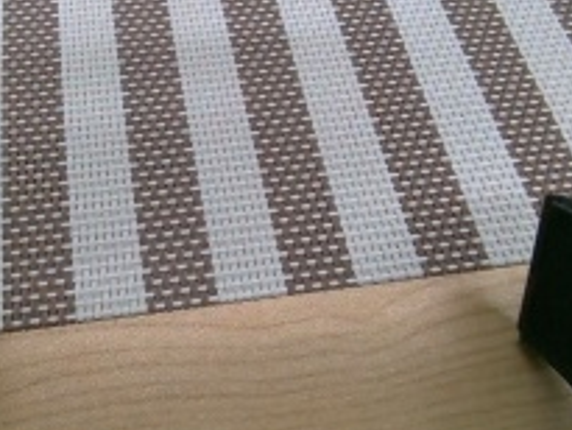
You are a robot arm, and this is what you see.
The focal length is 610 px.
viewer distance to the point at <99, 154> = 10.5 centimeters
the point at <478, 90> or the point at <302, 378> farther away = the point at <478, 90>
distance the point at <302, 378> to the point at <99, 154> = 5.1 centimeters
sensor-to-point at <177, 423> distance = 8.9 centimeters
